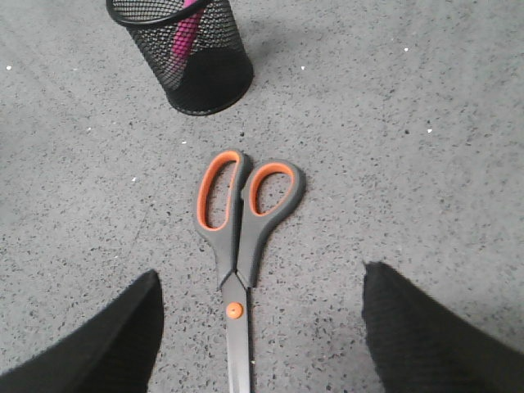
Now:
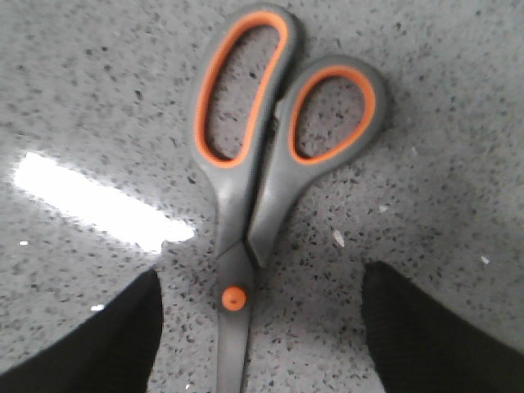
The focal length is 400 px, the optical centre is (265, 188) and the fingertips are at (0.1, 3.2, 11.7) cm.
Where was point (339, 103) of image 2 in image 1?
[279, 186]
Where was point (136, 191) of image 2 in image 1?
[169, 265]
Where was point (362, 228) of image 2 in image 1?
[311, 249]
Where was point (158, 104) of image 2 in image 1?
[179, 215]
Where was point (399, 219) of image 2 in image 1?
[333, 237]
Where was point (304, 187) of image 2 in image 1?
[267, 232]
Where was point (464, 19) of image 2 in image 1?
[336, 129]
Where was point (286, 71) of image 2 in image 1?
[244, 176]
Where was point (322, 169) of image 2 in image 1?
[275, 215]
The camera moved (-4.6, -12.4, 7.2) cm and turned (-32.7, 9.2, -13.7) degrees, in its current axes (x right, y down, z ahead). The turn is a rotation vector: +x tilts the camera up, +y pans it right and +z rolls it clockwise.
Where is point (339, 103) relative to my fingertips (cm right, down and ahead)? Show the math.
In image 1: (279, 186)
Lens distortion: small
With the camera's turn undone = (279, 186) rotated by (32.7, -9.2, 13.7) degrees = (242, -75)
Shift in y = -75 − 103 = -178 px
Pixels from centre = -75 − 188 = -263 px
Depth = (focal length × move down − pixels from centre × move ahead) / shift = (400 × (-12.4) − (-263) × 7.2) / (-178) = (-4960 − (-1893.6)) / (-178) = -3066.4 / (-178) = 17.2 cm
Right of the camera = (x − centre x) × depth / focal length = (339 − 265) × 17.2 / 400 = 3.2 cm
Down from the camera = (y − centre y) × depth / focal length = (103 − 188) × 17.2 / 400 = -3.7 cm
Offset = (right, down, depth) − fingertips = (3.2, -3.7, 17.2) − (0.1, 3.2, 11.7) = (3.1, -6.9, 5.5) cm
Between the fingers? no
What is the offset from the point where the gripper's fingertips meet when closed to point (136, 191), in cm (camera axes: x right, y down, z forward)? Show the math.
In image 1: (169, 265)
Lens distortion: small
With the camera's turn undone = (169, 265) rotated by (32.7, -9.2, 13.7) degrees = (98, -11)
Shift in y = -11 − 191 = -202 px
Pixels from centre = -11 − 188 = -199 px
Depth = (focal length × move down − pixels from centre × move ahead) / shift = (400 × (-12.4) − (-199) × 7.2) / (-202) = (-4960 − (-1432.8)) / (-202) = -3527.2 / (-202) = 17.5 cm
Right of the camera = (x − centre x) × depth / focal length = (136 − 265) × 17.5 / 400 = -5.6 cm
Down from the camera = (y − centre y) × depth / focal length = (191 − 188) × 17.5 / 400 = 0.1 cm
Offset = (right, down, depth) − fingertips = (-5.6, 0.1, 17.5) − (0.1, 3.2, 11.7) = (-5.7, -3.1, 5.8) cm
Between the fingers? no
